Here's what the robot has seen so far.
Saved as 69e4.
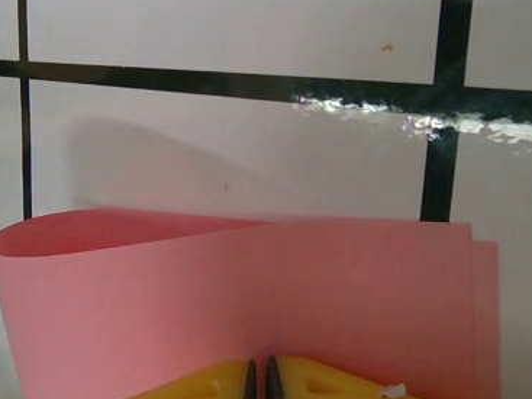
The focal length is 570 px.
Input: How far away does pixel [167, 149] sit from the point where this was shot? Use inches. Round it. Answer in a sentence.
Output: Pixel [167, 149] sits 4 inches from the camera.
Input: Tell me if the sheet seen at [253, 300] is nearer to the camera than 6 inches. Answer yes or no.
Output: Yes.
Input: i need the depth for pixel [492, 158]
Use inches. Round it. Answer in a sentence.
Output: Measured from the camera, pixel [492, 158] is 3 inches away.
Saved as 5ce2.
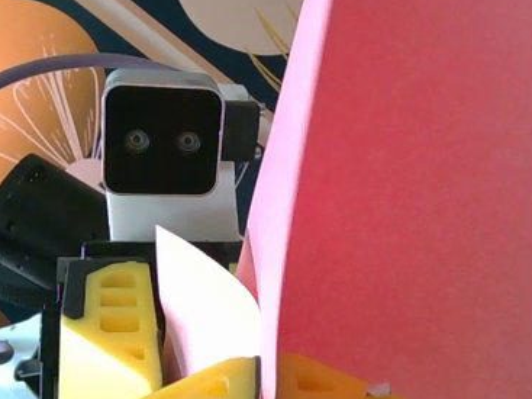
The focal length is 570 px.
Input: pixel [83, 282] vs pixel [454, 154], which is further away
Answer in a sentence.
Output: Between pixel [83, 282] and pixel [454, 154], the object deeper in the scene is pixel [83, 282].
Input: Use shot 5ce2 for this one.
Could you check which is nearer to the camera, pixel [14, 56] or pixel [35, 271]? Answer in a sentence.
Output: In the depth comparison of pixel [14, 56] and pixel [35, 271], the closer one is pixel [35, 271].
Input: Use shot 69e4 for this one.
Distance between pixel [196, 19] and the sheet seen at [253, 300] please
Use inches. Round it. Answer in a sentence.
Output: The distance from pixel [196, 19] to the sheet seen at [253, 300] is 2 inches.
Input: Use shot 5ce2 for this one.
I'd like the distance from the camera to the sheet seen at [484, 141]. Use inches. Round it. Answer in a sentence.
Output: From where the picture was taken, the sheet seen at [484, 141] is about 5 inches away.
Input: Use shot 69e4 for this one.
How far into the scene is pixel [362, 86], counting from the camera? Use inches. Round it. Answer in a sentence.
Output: The range from the camera to pixel [362, 86] is 3 inches.
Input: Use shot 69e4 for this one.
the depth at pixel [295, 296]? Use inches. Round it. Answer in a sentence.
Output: Seen from the camera, pixel [295, 296] lies at a depth of 3 inches.
